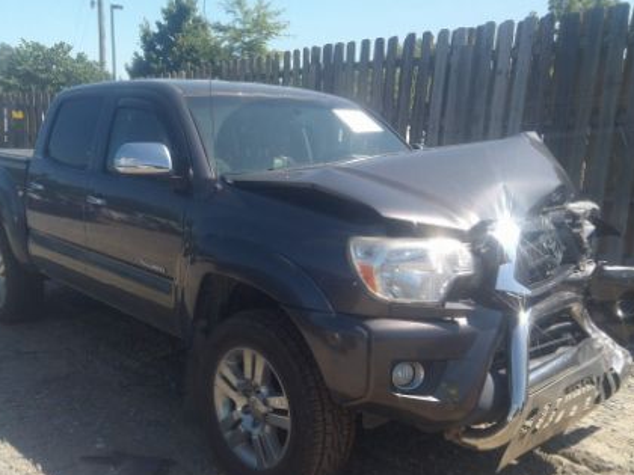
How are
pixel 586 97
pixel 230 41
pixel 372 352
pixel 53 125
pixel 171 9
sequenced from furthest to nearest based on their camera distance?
1. pixel 171 9
2. pixel 230 41
3. pixel 586 97
4. pixel 53 125
5. pixel 372 352

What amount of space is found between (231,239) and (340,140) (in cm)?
137

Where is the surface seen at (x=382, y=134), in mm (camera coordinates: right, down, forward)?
(428, -670, 4764)

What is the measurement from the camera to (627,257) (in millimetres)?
6362

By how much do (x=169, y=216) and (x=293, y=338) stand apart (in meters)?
1.18

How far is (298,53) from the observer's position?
31.7ft

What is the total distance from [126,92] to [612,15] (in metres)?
4.26

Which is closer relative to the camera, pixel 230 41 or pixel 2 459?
pixel 2 459

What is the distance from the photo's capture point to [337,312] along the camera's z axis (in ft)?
9.41

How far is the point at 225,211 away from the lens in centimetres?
349

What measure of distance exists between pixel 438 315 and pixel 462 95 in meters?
5.06

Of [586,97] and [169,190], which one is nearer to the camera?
[169,190]

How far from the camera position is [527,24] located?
6950mm

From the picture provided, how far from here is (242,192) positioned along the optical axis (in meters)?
3.50

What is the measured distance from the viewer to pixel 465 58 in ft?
24.4

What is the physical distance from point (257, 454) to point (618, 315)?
6.78 ft

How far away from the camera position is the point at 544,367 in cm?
312

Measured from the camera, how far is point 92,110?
5.01 m

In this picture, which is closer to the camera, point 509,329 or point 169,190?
point 509,329

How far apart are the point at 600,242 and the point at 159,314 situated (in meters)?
4.14

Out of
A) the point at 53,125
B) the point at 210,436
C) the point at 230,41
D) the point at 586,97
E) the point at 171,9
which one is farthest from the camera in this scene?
the point at 171,9

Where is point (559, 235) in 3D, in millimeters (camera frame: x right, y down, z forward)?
(1162, -5, 3494)

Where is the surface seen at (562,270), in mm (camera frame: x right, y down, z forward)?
(1150, 158, 3408)
